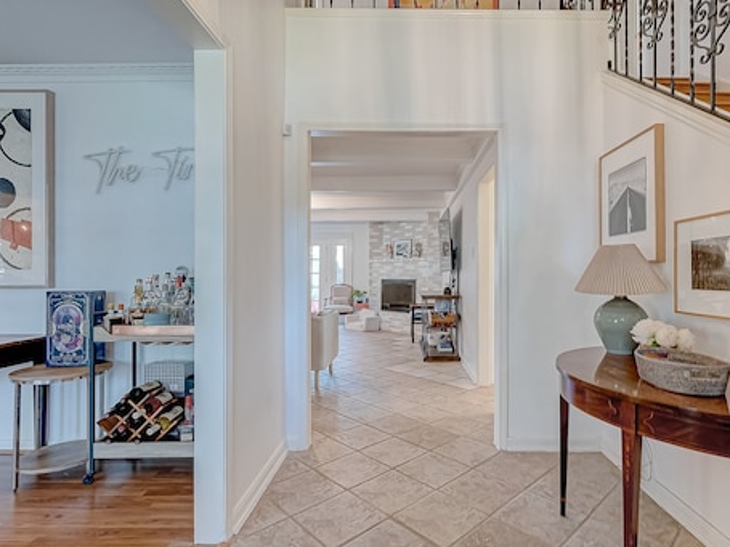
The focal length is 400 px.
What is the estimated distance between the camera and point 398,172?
531 cm

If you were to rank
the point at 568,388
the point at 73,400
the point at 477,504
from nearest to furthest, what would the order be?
the point at 568,388, the point at 477,504, the point at 73,400

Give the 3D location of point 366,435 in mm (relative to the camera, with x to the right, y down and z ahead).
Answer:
(32, 1174, 2935)

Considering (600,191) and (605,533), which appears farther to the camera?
(600,191)

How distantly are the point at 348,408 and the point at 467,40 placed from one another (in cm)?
301

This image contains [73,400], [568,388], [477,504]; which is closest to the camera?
[568,388]

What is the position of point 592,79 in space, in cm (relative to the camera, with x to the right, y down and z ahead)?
(151, -128, 251)

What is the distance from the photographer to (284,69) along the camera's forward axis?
8.94 feet

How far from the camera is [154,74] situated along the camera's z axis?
2.79m

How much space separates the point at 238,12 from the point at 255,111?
44 centimetres

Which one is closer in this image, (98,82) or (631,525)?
(631,525)

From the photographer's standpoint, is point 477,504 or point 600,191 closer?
point 477,504

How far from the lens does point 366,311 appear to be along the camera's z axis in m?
9.03

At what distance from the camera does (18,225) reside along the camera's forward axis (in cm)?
285

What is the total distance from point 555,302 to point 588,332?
29 centimetres

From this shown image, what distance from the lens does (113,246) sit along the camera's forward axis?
283cm

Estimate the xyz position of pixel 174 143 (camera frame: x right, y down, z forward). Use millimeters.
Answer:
(-1234, -858, 2804)

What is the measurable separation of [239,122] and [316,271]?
28.7 ft

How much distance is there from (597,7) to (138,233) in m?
3.57

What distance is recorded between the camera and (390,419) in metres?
3.26

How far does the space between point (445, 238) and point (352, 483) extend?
553 cm

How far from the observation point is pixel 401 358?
572 centimetres

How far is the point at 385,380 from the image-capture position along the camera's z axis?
4.51m
